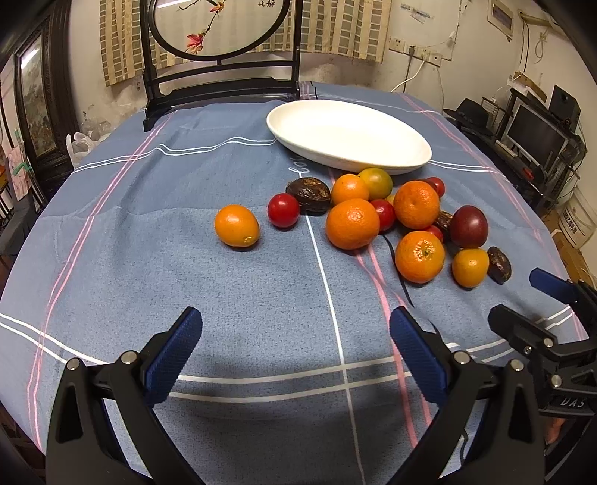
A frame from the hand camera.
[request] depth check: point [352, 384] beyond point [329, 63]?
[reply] no
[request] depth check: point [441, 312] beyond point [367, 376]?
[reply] yes
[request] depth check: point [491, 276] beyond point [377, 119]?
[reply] no
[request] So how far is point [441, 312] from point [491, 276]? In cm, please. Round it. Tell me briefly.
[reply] Around 9 cm, point to point.
